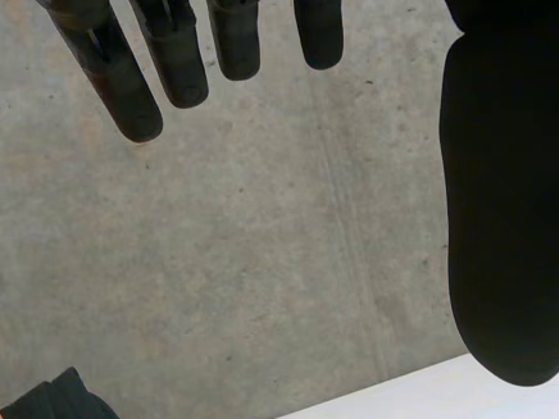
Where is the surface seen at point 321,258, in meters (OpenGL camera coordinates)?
(0.059, -0.069, -0.705)

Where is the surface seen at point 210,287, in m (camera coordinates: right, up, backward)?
(-0.091, -0.106, -0.684)

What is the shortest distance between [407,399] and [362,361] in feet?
0.311

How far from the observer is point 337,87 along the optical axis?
0.712 m

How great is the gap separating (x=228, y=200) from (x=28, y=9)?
1.096ft

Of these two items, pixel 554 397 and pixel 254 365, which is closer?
pixel 554 397

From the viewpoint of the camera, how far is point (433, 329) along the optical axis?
28.63 inches

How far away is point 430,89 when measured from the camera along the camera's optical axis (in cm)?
73.1

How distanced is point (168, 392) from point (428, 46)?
61.0 cm

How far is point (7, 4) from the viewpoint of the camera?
2.149 ft

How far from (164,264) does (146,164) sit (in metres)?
0.132

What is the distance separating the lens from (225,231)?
68.8 centimetres

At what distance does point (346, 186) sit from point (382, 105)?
5.05 inches

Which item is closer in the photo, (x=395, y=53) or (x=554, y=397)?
(x=554, y=397)

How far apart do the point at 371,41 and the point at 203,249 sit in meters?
0.375

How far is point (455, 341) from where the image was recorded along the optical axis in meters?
0.733

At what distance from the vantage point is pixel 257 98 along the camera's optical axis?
2.284 ft

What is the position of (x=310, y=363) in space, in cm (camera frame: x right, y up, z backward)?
(4.5, -21.8, -70.1)

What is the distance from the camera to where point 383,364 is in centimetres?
71.6

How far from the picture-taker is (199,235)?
26.90 inches

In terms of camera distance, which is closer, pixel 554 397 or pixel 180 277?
pixel 554 397
